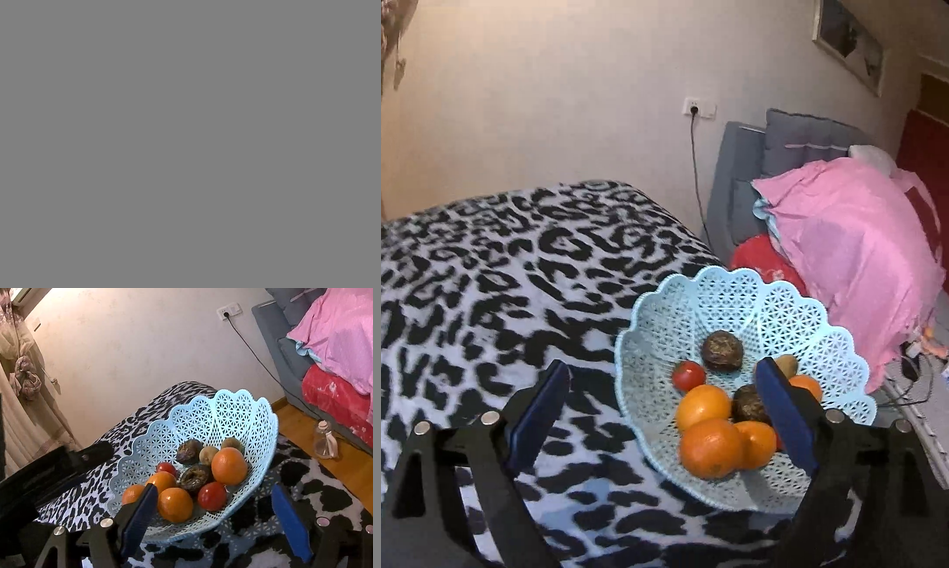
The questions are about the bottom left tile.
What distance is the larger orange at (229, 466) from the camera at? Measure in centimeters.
17.0 centimeters
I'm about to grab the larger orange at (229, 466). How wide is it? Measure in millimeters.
36 millimeters
